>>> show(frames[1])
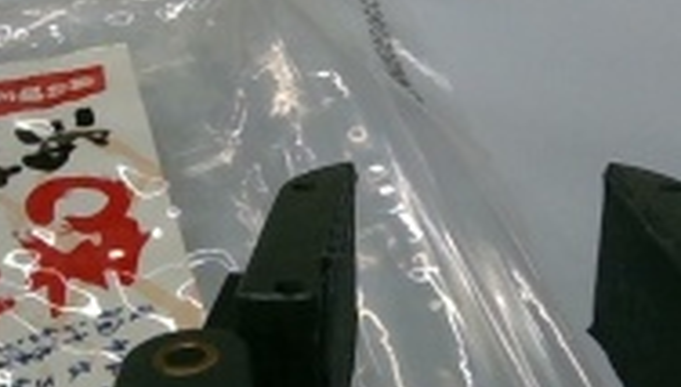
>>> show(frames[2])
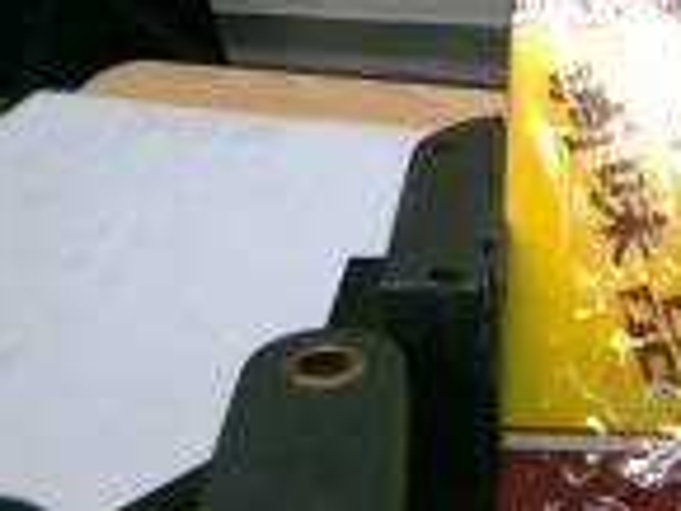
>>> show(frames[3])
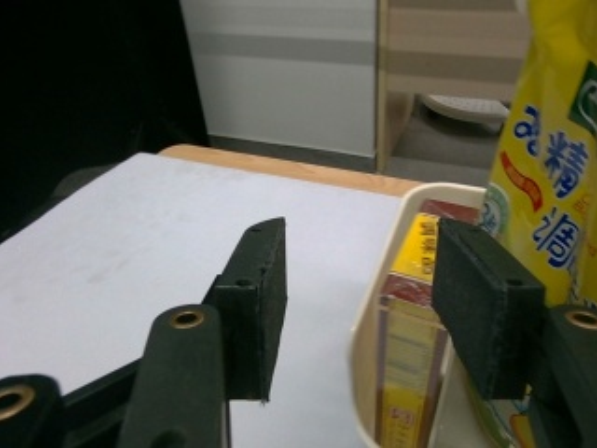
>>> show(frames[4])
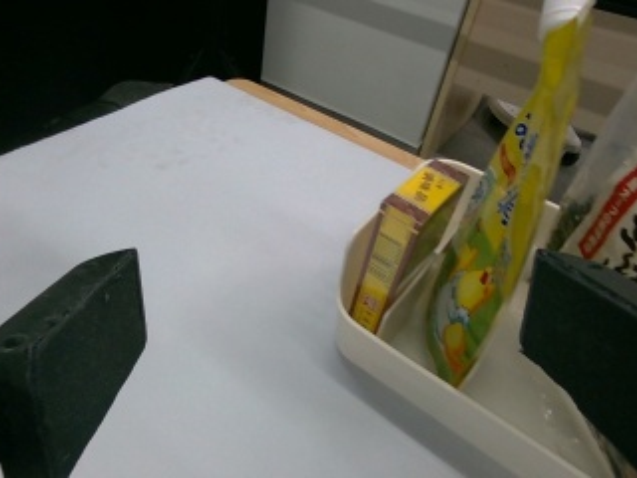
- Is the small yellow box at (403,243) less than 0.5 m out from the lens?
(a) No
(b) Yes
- (b) Yes
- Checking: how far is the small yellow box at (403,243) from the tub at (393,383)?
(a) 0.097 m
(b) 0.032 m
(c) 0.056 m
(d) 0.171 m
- (a) 0.097 m
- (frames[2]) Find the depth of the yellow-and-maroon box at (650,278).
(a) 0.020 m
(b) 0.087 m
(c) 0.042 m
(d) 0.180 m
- (b) 0.087 m
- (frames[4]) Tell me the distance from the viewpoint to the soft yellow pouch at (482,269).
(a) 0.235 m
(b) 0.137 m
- (a) 0.235 m
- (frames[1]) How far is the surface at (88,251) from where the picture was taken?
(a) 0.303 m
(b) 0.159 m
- (b) 0.159 m
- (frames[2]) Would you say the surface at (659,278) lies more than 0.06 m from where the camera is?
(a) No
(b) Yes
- (b) Yes
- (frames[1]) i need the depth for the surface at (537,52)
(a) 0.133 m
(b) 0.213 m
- (b) 0.213 m
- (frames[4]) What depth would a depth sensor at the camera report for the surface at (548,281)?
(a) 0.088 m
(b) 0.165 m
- (a) 0.088 m
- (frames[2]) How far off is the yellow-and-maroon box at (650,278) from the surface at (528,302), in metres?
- 0.011 m.
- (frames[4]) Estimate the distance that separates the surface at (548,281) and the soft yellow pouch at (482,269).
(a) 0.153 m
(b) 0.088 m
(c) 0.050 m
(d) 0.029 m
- (a) 0.153 m
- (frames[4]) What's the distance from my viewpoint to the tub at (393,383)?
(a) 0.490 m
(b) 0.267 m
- (b) 0.267 m
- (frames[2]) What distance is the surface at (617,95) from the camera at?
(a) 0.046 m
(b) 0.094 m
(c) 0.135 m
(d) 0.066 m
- (b) 0.094 m
